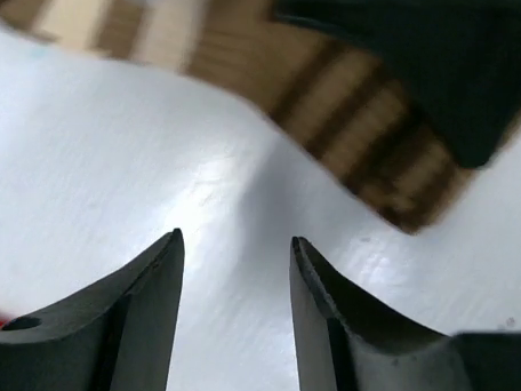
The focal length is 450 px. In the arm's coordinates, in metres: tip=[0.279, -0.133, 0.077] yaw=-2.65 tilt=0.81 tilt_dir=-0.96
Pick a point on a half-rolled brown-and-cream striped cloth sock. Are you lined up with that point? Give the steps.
Half-rolled brown-and-cream striped cloth sock: at (326, 90)
Where the gripper would land if lowered straight down: (261, 216)
Offset right in the picture: about 0.030 m
Offset up in the picture: about 0.060 m
Picture right, in the arm's axes = (cos(yaw), sin(yaw)) = (cos(-2.65), sin(-2.65)) = (-0.882, -0.472)
Picture up, in the arm's axes = (-sin(yaw), cos(yaw)) = (0.472, -0.882)
Move = offset right * picture right + offset up * picture up = 0.030 * (-0.882, -0.472) + 0.060 * (0.472, -0.882) = (0.002, -0.067) m
Target = tip + move = (0.279, -0.133) + (0.002, -0.067) = (0.281, -0.200) m
Length of the move = sqrt(0.002^2 + (-0.067)^2) = 0.067 m
Lined up (within 0.02 m)? 0.067 >= 0.02, so no
